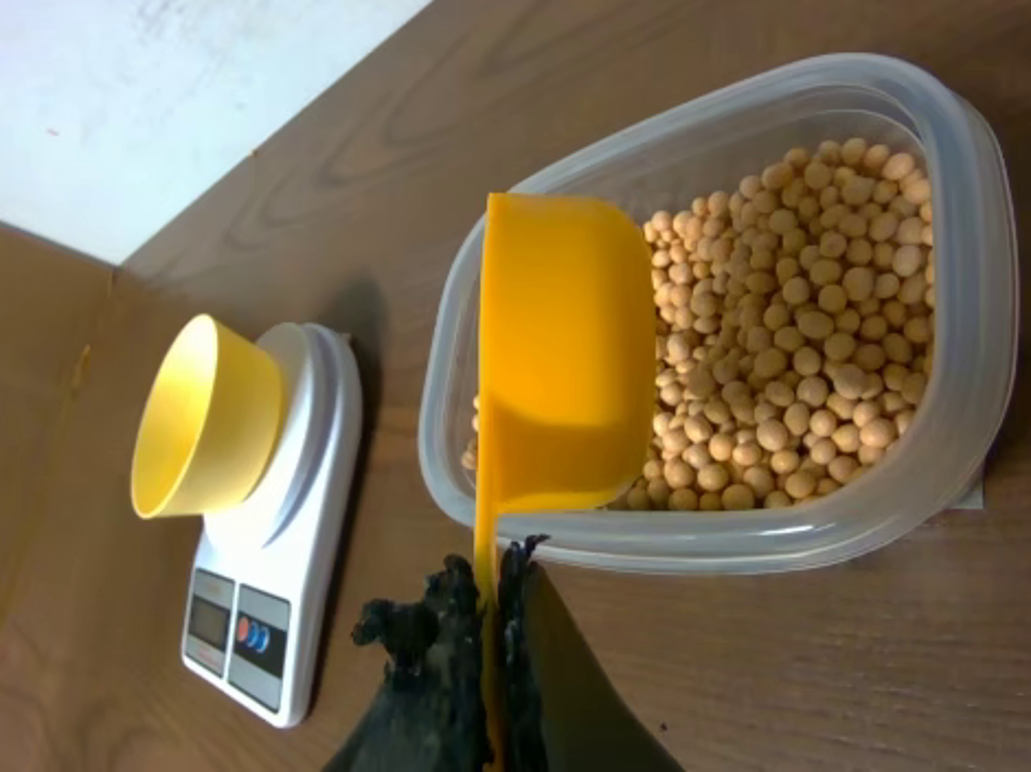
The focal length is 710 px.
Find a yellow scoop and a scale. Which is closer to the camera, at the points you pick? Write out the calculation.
Yellow scoop: at (567, 264), depth: about 10.7 cm
Scale: at (264, 560), depth: about 39.6 cm
Depths: 10.7 < 39.6
Answer: yellow scoop
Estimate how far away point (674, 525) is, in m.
0.160
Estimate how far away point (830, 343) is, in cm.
16.2
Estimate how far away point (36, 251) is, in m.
1.061
